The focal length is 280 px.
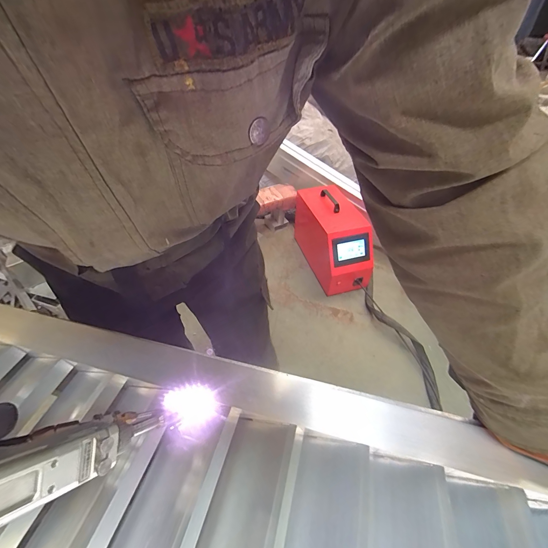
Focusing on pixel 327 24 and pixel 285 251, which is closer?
pixel 327 24

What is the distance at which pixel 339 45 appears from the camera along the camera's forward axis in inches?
6.30

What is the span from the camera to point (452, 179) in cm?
16.6

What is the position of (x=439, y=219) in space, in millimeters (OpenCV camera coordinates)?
(115, -38, 186)

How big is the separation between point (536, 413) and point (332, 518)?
0.213 m

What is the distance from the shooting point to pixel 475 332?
22.8 centimetres

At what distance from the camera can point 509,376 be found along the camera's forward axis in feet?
0.781

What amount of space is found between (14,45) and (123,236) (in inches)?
5.38

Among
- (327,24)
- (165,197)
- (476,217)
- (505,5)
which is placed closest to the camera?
(505,5)

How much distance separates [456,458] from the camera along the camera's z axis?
0.943 feet

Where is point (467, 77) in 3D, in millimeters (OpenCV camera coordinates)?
(99, -100, 134)

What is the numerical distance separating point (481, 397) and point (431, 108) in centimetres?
27.7

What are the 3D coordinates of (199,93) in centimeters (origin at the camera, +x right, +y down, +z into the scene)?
(-4.3, -10.5, 15.9)

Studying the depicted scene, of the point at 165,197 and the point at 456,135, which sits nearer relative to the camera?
the point at 456,135

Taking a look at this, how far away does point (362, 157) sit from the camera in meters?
0.195

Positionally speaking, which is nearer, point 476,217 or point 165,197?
point 476,217

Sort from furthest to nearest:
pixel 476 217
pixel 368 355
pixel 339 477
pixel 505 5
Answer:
pixel 368 355
pixel 339 477
pixel 476 217
pixel 505 5

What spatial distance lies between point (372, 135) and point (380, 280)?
4.787 ft

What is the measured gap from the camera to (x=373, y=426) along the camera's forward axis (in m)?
0.313

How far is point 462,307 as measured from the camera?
22.3 cm

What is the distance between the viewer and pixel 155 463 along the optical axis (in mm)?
312

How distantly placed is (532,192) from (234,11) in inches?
8.24
